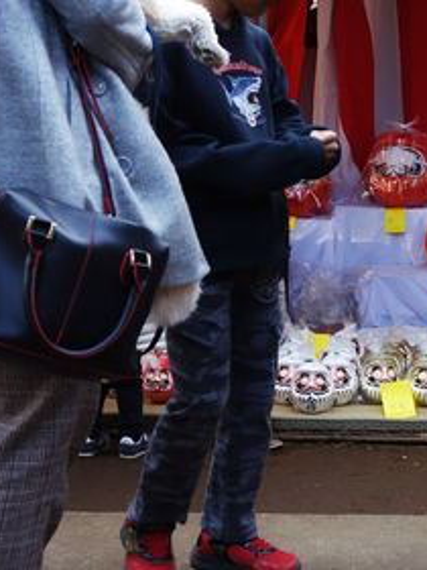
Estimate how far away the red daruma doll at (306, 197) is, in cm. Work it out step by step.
Opposite edges: (286, 196), (332, 196)
Physical size ≈ 21.1 cm
Size in the image = 332 − 286 = 46 px
Focal length ≈ 1040 px
Distance = focal length × physical size ÷ size in the image = 1040 × 21.1 ÷ 46 = 477.0 cm
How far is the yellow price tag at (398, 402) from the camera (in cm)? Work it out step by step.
Opposite edges: (398, 380), (398, 419)
Physical size ≈ 14.4 cm
Size in the image = 419 − 380 = 39 px
Distance = focal length × physical size ÷ size in the image = 1040 × 14.4 ÷ 39 = 384.0 cm
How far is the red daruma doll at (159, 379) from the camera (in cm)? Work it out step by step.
Opposite edges: (156, 347), (159, 405)
Physical size ≈ 21.7 cm
Size in the image = √((159 − 156)² + (405 − 347)²) = 58 px
Distance = focal length × physical size ÷ size in the image = 1040 × 21.7 ÷ 58 = 389.1 cm
